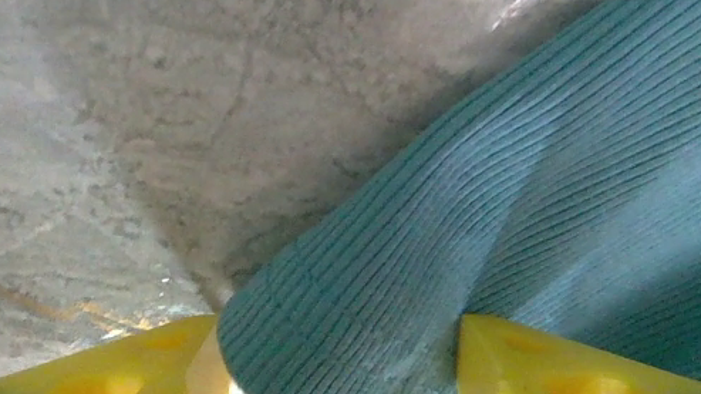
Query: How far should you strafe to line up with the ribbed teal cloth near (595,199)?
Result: 1.5 in to the right.
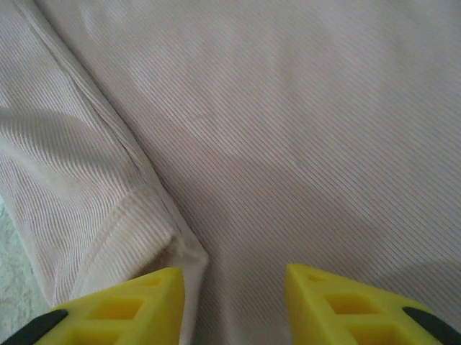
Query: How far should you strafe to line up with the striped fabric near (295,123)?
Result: 1.0 in to the right.
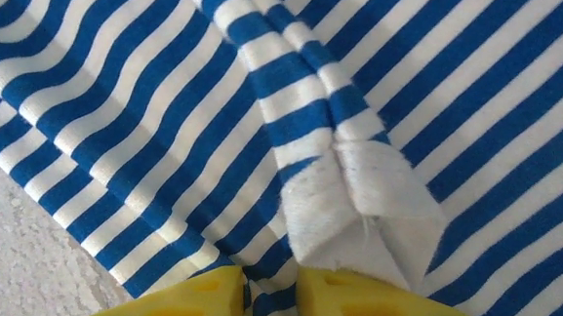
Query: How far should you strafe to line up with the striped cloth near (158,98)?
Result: 1.1 in to the left.
